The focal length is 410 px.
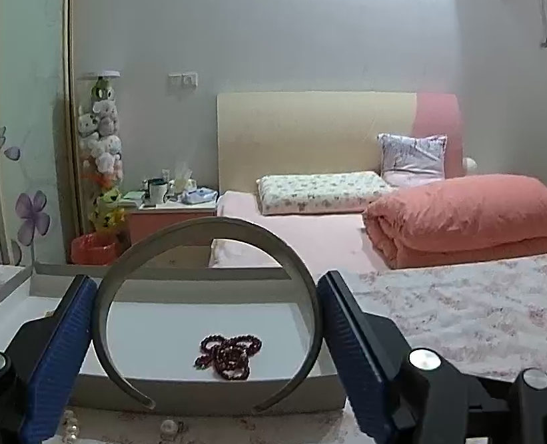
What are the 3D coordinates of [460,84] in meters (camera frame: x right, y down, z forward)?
(1.211, -0.819, 2.317)

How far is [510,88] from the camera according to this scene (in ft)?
7.712

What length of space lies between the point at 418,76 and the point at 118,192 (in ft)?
6.205

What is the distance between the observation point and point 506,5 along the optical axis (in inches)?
87.42

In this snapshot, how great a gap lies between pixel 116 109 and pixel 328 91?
3.923 feet

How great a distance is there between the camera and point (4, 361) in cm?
6.7

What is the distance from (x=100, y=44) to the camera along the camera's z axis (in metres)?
2.087

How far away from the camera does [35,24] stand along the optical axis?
163.4 cm

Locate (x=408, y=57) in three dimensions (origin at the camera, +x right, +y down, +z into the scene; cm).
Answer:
(84.8, -95.8, 225.5)

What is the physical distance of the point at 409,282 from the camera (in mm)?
492

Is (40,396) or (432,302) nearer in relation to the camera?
(40,396)

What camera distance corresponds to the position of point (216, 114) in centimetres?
223.5

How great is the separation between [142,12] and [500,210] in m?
2.088

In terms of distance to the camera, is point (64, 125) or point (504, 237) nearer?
point (504, 237)

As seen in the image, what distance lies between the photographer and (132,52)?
212.1cm

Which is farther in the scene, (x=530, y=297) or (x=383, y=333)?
(x=530, y=297)

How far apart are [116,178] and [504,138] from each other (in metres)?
2.462

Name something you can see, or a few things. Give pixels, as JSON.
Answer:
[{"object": "headband", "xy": [209, 231]}]
